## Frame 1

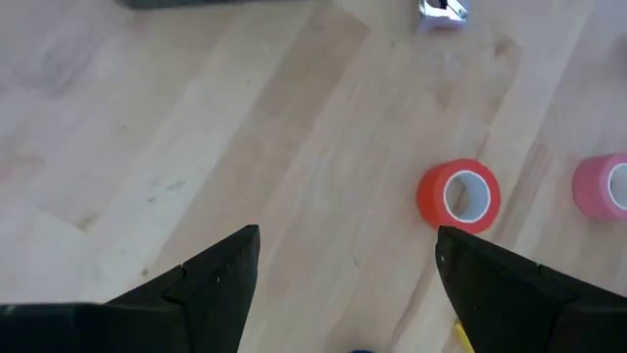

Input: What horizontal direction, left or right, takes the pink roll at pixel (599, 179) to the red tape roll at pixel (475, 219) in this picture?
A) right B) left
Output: B
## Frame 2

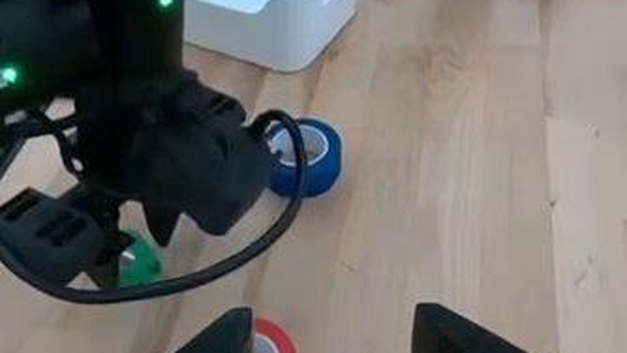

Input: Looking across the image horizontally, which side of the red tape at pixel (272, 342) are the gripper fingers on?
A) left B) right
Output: B
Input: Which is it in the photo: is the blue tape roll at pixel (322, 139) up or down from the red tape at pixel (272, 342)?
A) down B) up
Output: B
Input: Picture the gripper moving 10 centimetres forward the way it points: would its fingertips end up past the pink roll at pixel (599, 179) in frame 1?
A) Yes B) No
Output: B
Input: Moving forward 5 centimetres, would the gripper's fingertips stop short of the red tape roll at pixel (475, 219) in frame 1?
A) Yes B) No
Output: A
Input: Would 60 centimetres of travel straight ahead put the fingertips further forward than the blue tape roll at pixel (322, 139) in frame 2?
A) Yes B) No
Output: A
